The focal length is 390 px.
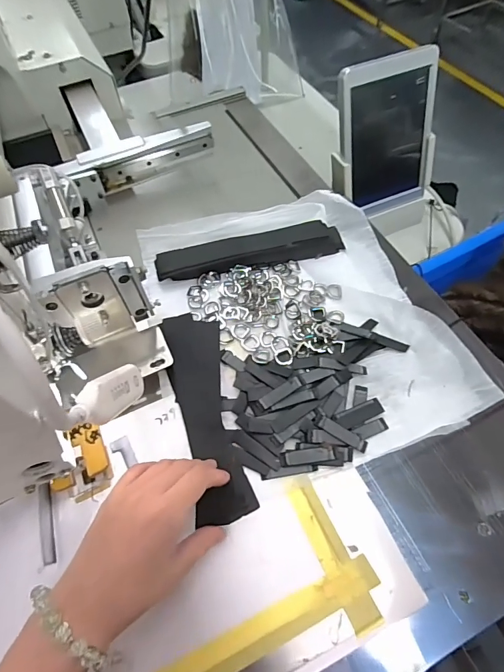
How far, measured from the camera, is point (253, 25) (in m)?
0.789

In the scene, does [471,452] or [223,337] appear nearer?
[471,452]

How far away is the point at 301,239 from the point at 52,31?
0.565m

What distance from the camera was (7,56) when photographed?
21.02 inches

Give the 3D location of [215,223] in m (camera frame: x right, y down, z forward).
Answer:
(-0.045, -0.138, 0.484)

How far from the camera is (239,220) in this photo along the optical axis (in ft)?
1.583

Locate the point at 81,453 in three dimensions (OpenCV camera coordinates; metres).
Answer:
(-0.150, 0.103, 0.346)

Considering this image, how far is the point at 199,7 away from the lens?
2.409ft

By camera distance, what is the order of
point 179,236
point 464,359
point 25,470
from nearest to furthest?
point 25,470, point 464,359, point 179,236

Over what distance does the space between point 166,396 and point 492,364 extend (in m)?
0.333

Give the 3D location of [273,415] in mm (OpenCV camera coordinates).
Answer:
(21, 75, 373)

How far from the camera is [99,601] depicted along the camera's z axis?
0.237 m

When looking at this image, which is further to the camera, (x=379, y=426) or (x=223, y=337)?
(x=223, y=337)

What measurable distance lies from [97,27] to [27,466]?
1.023 meters

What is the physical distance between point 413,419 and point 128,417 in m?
0.272

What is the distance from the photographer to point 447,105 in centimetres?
177.2

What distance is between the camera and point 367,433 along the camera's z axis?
1.203 feet

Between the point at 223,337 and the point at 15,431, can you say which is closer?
the point at 15,431

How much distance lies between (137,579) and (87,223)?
428mm

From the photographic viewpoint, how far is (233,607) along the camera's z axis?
31.4 centimetres

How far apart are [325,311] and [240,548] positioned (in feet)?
0.812

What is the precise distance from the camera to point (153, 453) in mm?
367

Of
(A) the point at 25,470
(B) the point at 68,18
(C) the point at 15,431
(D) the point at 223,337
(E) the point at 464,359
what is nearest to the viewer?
(C) the point at 15,431
